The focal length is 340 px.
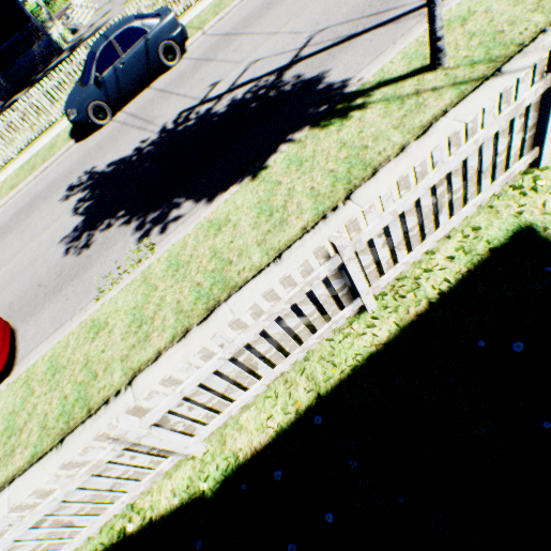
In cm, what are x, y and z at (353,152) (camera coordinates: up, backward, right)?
(186, -534, 119)

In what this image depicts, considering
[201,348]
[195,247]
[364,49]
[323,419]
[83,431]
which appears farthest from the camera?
[364,49]

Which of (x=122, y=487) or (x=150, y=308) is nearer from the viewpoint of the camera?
(x=122, y=487)

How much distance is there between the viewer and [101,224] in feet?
26.5

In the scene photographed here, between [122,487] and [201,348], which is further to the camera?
[122,487]

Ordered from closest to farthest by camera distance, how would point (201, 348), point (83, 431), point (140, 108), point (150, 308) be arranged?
point (201, 348)
point (83, 431)
point (150, 308)
point (140, 108)

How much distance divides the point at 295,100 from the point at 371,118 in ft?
7.32

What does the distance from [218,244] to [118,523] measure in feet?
12.8

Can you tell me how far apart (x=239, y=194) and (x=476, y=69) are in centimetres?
401

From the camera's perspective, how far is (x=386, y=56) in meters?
6.40

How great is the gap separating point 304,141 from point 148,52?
8446 mm

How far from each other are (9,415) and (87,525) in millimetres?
2863

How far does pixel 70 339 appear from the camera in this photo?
5.95 metres

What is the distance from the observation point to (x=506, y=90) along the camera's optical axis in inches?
119

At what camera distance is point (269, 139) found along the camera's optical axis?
22.5 feet

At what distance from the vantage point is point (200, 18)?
43.8ft

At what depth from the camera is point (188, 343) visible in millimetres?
4679

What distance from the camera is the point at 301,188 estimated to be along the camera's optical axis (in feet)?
17.8

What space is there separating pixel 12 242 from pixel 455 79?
11.4 metres

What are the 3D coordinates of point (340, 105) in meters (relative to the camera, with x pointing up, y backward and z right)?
(2.96, -6.19, 1.15)

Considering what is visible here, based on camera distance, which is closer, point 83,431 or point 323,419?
point 323,419

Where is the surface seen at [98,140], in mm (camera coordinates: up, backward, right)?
(4310, -11393, -5700)

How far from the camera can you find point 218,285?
505cm
